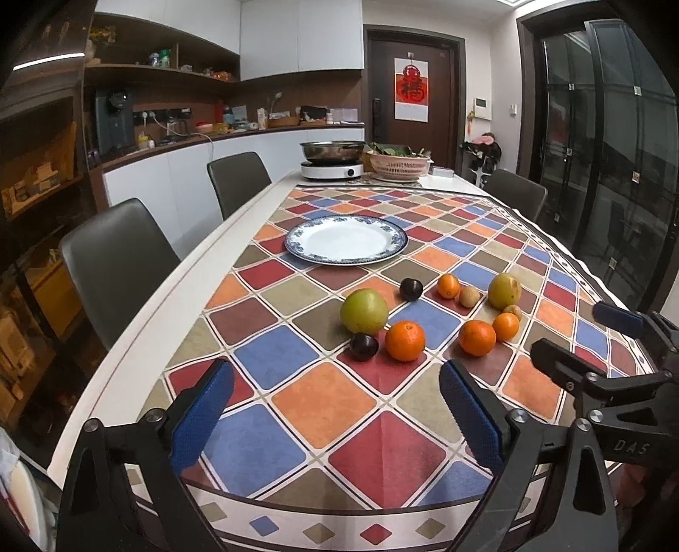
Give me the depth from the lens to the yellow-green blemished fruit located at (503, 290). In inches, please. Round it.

The yellow-green blemished fruit located at (503, 290) sits 11 inches from the camera.

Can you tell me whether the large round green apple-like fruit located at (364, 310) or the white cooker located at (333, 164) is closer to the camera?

Between the large round green apple-like fruit located at (364, 310) and the white cooker located at (333, 164), the one that comes first in depth is the large round green apple-like fruit.

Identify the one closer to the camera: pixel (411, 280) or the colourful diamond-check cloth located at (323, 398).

Measured from the camera, the closer of pixel (411, 280) and the colourful diamond-check cloth located at (323, 398) is the colourful diamond-check cloth located at (323, 398).

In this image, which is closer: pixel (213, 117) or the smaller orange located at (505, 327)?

Looking at pixel (213, 117) and the smaller orange located at (505, 327), what sits nearer the lens is the smaller orange located at (505, 327).

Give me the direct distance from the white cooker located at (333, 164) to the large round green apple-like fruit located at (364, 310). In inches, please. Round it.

The 3D distance between the white cooker located at (333, 164) and the large round green apple-like fruit located at (364, 310) comes to 32 inches.

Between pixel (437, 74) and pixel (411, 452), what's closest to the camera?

Looking at pixel (437, 74) and pixel (411, 452), the camera sits closer to pixel (411, 452).

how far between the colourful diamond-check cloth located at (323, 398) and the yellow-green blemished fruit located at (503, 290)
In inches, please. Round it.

A string stretched from the colourful diamond-check cloth located at (323, 398) to the yellow-green blemished fruit located at (503, 290) would measure 10 inches.

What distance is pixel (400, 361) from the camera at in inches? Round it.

Pixel (400, 361) is at a depth of 9 inches.

